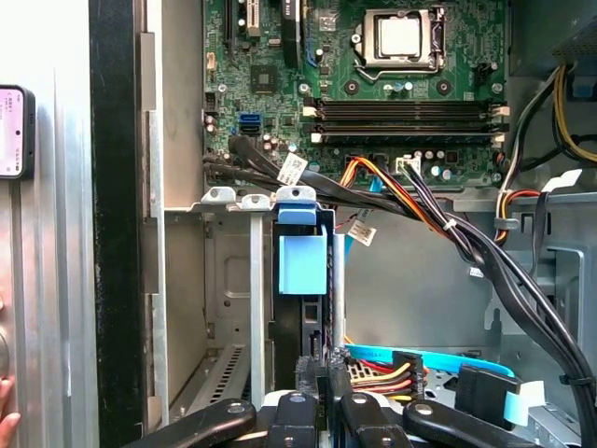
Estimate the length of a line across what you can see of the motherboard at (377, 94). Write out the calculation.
Actual span ≈ 24.2 cm
Endpoints: (205, 94), (504, 94)
Span in the image = 504 − 205 = 299 px
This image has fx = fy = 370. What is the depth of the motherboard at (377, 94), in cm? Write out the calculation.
Distance from the camera = focal length × actual span / span in the image = 370 × 24.2 / 299 = 29.9 cm
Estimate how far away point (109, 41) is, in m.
0.145
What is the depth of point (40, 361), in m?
0.331
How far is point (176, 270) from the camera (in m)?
0.243
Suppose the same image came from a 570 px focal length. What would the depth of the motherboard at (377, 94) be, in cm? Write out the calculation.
Distance from the camera = focal length × actual span / span in the image = 570 × 24.2 / 299 = 46.1 cm
